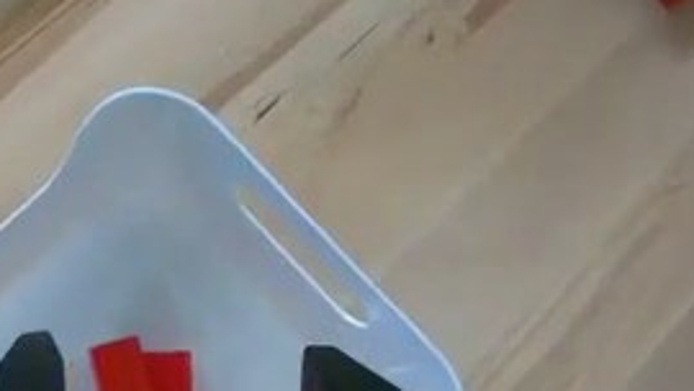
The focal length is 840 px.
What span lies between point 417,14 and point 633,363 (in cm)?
15.6

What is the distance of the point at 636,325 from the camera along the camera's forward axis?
1.100 ft

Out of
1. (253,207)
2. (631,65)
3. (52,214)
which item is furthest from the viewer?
(631,65)

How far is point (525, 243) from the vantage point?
1.091 ft

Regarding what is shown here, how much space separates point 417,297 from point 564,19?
0.132 m

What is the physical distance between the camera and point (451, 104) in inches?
13.39

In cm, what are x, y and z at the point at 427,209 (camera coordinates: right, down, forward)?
(2.9, 0.6, 32.6)

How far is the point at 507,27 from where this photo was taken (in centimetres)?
35.6

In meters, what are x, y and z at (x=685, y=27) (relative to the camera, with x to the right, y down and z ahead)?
(0.134, -0.068, 0.376)

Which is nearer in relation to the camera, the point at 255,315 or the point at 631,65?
the point at 255,315

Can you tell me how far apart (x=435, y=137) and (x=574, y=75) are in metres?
0.065

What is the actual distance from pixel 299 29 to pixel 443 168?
0.077 metres

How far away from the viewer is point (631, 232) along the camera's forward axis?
0.345m

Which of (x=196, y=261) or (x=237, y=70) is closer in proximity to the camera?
(x=196, y=261)

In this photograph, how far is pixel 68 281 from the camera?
0.928 feet

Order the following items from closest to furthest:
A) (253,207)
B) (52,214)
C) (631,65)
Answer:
(52,214) < (253,207) < (631,65)

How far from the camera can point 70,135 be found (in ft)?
0.975

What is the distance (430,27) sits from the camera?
0.346 m

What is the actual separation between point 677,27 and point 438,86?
0.107 m

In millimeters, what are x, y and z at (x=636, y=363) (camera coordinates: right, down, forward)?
(104, 63, 331)

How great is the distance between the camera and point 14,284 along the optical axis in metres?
0.278

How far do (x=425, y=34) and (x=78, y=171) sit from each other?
0.147 m

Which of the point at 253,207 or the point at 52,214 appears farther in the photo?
the point at 253,207
